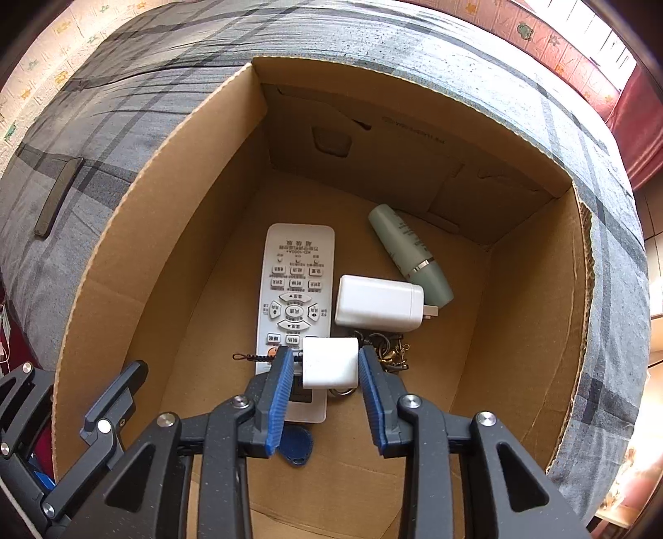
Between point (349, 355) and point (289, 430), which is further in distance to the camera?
point (289, 430)

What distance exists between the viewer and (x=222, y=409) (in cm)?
7.3

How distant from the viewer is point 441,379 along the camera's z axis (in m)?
0.168

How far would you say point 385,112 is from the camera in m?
0.120

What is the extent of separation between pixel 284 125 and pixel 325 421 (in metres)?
0.212

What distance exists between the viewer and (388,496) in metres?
0.145

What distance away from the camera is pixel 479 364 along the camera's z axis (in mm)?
153

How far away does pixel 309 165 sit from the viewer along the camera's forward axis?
0.625ft

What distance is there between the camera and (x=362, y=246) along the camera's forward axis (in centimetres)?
19.2

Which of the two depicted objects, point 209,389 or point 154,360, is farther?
point 209,389

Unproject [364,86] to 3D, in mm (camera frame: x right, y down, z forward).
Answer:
(21, -112, 109)

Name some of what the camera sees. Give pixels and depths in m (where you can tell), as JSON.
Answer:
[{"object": "remote", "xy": [296, 290], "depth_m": 0.162}, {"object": "dark red curtain", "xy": [638, 137]}, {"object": "cardboard box", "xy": [534, 290], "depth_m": 0.116}]

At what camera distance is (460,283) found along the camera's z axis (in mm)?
185

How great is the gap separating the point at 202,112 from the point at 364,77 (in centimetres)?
8.9

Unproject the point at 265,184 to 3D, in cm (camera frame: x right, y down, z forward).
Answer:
(-5.3, -8.9, 20.2)

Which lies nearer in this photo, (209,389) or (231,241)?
(209,389)

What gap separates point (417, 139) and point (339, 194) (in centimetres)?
8.6

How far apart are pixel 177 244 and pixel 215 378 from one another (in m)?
0.100
